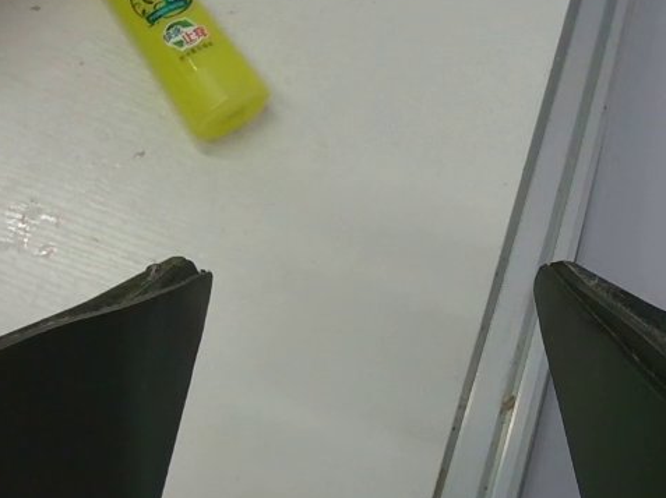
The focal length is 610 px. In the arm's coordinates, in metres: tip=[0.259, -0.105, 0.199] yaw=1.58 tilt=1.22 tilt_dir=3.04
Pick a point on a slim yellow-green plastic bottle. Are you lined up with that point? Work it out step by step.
Slim yellow-green plastic bottle: at (211, 83)
Where the gripper would land if lowered straight down: (276, 348)
Error right in the picture ≈ -0.046 m
Error up in the picture ≈ 0.133 m
Picture right, in the arm's axes = (cos(yaw), sin(yaw)) = (cos(1.58), sin(1.58)) = (-0.009, 1.000)
Picture up, in the arm's axes = (-sin(yaw), cos(yaw)) = (-1.000, -0.009)
Move = error right · picture right + error up · picture up = -0.046 · (-0.009, 1.000) + 0.133 · (-1.000, -0.009) = (-0.133, -0.047) m
Goal = tip + move = (0.259, -0.105) + (-0.133, -0.047) = (0.126, -0.152) m
Length of the move = √((-0.133)² + (-0.047)²) = 0.141 m
Lined up (within 0.02 m)? 0.141 ≥ 0.02, so no
